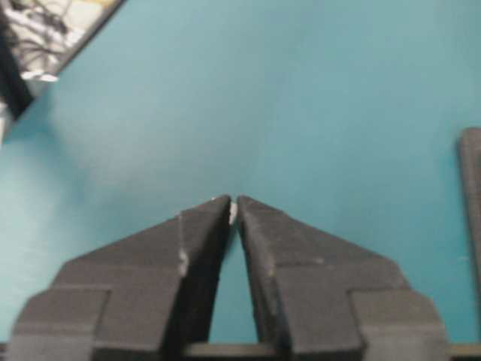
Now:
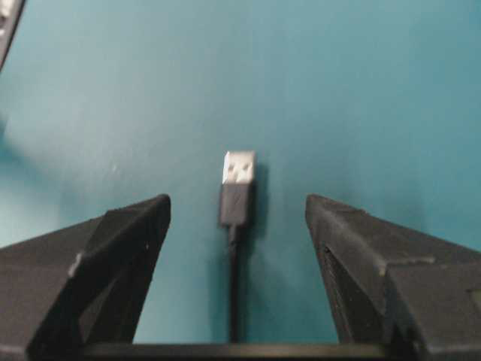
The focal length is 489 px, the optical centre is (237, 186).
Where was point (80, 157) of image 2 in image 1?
[103, 167]
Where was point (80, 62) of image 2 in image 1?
[134, 97]
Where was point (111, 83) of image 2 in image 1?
[151, 121]
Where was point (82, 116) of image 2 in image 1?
[118, 137]
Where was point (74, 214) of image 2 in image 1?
[80, 208]
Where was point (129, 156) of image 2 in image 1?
[142, 181]
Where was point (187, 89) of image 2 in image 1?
[208, 149]
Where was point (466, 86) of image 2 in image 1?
[421, 230]
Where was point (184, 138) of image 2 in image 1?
[191, 184]
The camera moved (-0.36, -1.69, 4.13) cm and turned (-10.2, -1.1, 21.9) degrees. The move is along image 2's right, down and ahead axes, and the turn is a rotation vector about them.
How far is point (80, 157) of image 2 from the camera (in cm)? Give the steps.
Same point in image 1: (103, 167)
Lens distortion: small
With the camera's turn undone = (103, 167) rotated by (10.2, 1.1, -21.9) degrees = (97, 131)
Shift in y = 131 − 157 = -26 px
Pixels from centre = 131 − 186 = -55 px
Depth = (focal length × move down − pixels from centre × move ahead) / shift = (489 × (-1.69) − (-55) × 4.13) / (-26) = (-826.41 − (-227.15)) / (-26) = -599.26 / (-26) = 23.0 cm
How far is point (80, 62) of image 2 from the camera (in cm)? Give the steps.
Same point in image 1: (134, 97)
Lens distortion: small
With the camera's turn undone = (134, 97) rotated by (10.2, 1.1, -21.9) degrees = (96, 52)
Shift in x = 96 − 80 = 16 px
Pixels from centre = 96 − 237 = -141 px
Depth = (focal length × move right − pixels from centre × move ahead) / shift = (489 × (-0.36) − (-141) × 4.13) / 16 = (-176.04 − (-582.33)) / 16 = 406.29 / 16 = 25.4 cm
